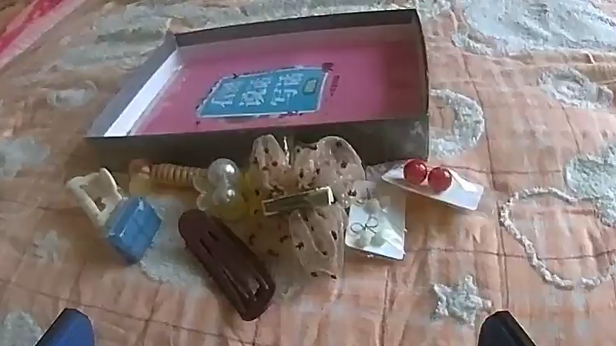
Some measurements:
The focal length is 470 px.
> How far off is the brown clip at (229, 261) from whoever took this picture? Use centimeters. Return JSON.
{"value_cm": 31.0}
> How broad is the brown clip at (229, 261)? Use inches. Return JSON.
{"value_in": 1.3}
